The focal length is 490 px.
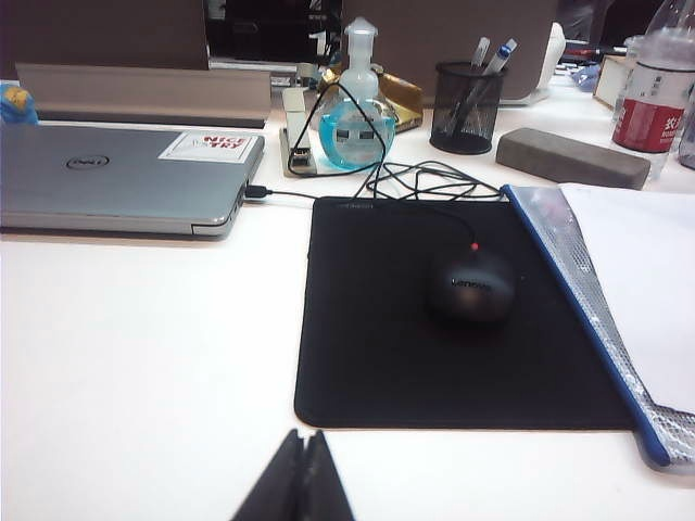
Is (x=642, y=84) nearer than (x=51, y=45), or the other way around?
(x=642, y=84)

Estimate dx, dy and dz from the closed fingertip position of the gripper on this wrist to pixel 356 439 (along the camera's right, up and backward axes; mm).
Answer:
(10, -59, -167)

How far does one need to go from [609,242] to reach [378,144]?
10.43 inches

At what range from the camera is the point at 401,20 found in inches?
28.76

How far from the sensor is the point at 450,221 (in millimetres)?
474

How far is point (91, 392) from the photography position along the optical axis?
28.2 centimetres

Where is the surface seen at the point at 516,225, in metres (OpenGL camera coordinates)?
(0.155, 0.032, -0.473)

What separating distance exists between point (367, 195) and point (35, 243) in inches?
12.05

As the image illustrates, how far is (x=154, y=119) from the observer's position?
0.723 meters

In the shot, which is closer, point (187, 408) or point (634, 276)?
point (187, 408)

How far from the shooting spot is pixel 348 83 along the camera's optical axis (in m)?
0.541

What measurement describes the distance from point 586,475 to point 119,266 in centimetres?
34.8

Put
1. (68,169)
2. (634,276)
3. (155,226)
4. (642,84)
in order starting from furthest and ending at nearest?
(642,84) → (68,169) → (155,226) → (634,276)

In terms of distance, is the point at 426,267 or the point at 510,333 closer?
the point at 510,333

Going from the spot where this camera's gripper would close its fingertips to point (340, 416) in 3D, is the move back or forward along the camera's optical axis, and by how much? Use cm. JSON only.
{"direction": "forward", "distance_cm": 17.7}

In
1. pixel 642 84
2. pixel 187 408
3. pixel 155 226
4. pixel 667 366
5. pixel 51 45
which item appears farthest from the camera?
pixel 51 45

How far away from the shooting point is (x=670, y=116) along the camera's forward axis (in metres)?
0.547

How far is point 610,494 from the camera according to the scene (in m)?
0.242

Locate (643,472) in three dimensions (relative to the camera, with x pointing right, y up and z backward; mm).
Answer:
(148, -109, -253)

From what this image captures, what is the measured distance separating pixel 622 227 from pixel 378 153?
26.5 cm

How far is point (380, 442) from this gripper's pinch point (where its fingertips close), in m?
0.178

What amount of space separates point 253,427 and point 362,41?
0.407 meters

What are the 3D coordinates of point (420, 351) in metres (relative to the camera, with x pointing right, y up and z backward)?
(0.043, -0.060, -0.319)

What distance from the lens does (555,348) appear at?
0.327 m

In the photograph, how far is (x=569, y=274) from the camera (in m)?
0.382

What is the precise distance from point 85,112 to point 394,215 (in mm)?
542

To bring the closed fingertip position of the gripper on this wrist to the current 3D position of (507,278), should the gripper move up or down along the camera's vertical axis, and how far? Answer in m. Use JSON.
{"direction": "up", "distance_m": 0.024}
